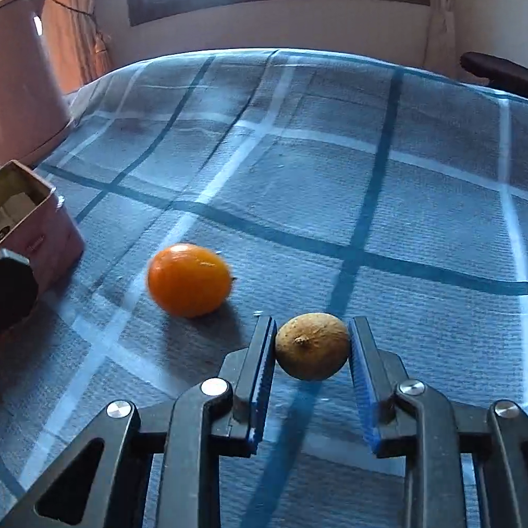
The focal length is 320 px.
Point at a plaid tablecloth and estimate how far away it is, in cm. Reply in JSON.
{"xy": [436, 207], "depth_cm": 20.6}
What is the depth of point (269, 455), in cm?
10.5
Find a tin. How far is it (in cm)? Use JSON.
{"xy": [45, 218], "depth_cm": 14.5}
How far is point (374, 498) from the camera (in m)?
0.091
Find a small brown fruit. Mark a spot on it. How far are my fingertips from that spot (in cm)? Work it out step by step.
Where the fingertips would meet: at (312, 330), depth: about 12.9 cm
Small brown fruit: at (312, 345), depth: about 10.2 cm
Ahead = object depth - fingertip depth = 10.2 - 12.9 = -2.7 cm
Right of the fingertips: about 0.0 cm
Down from the fingertips: about -0.3 cm
Distance = sqrt(ahead^2 + right^2 + down^2) = sqrt((-2.7)^2 + 0.0^2 + (-0.3)^2) = 2.7 cm
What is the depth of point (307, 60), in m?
0.279
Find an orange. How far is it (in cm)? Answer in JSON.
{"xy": [189, 279], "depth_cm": 13.5}
